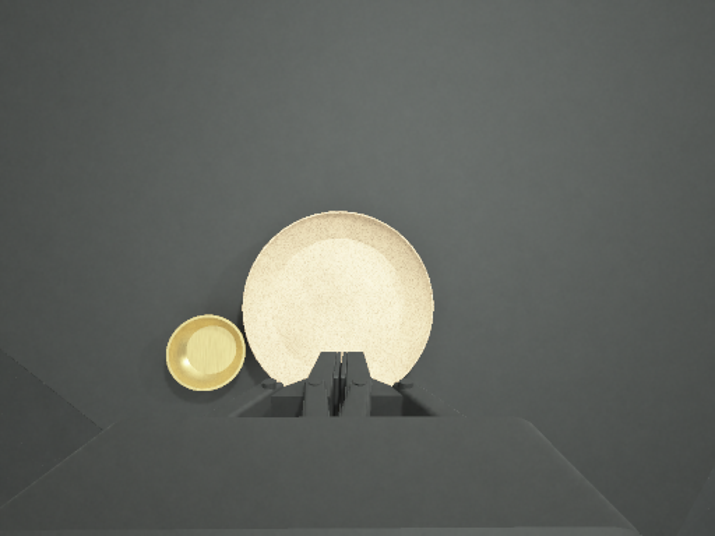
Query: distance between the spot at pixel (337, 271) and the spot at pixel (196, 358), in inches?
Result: roughly 5.8 inches
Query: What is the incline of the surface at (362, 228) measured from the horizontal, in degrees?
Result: roughly 39°
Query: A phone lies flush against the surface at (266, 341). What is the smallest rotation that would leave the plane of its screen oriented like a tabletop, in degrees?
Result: roughly 37°
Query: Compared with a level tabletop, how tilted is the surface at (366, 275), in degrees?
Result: roughly 0°
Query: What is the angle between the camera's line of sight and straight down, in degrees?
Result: roughly 10°
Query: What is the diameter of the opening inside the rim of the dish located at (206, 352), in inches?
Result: roughly 2.3 inches
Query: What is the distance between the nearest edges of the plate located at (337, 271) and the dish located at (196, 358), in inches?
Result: roughly 0.3 inches
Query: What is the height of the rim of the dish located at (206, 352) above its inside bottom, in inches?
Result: roughly 0.6 inches
